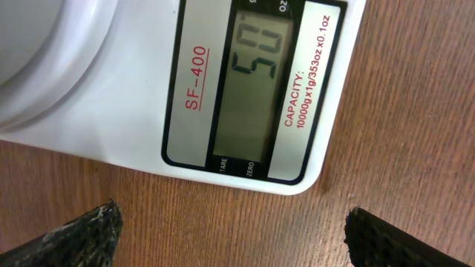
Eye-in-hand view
the scale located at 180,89 lateral offset relative to the gripper - 0.020 m to the left
jaws-to-display located at 263,30 translation - 0.010 m to the right, 0.068 m up, 0.020 m forward
TCP vertical move in camera frame for the scale - up
